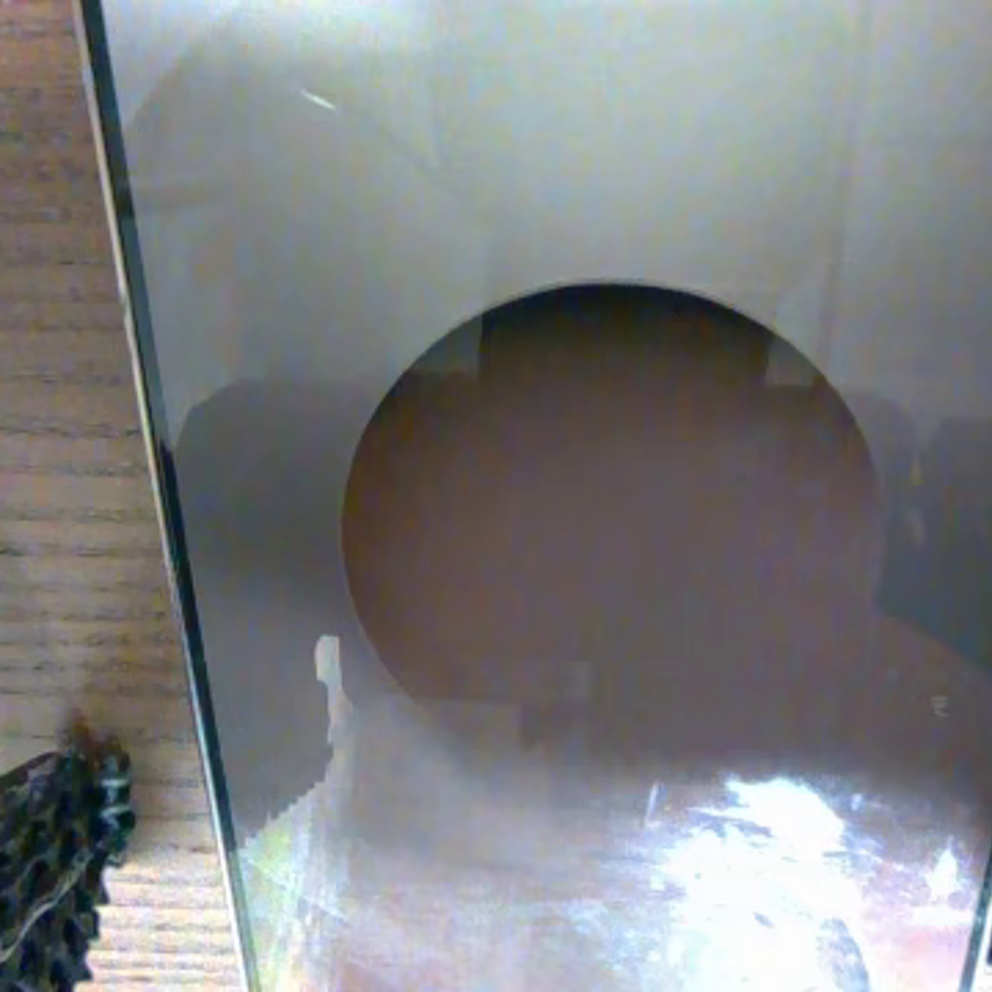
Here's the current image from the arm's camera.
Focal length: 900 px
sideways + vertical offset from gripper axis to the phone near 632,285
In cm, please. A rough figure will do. 1 to the right, then 6 up
